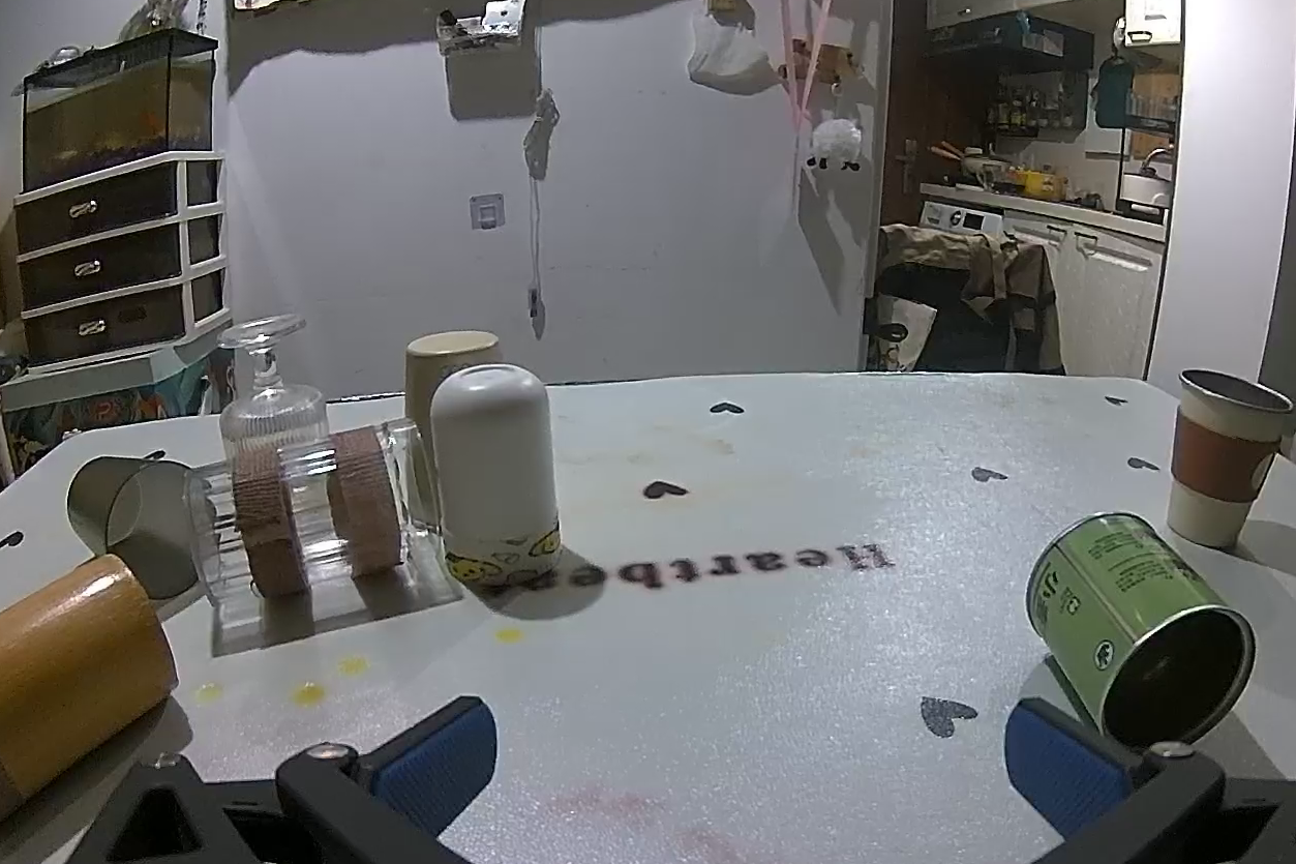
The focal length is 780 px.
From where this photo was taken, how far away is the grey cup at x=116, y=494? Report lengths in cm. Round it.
About 30cm.
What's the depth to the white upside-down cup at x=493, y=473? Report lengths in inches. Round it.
Its depth is about 14in.
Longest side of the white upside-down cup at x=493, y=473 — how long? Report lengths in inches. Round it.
Somewhere around 4in.
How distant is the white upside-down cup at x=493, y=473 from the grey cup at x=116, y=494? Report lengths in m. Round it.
About 0.21m, straight-line.
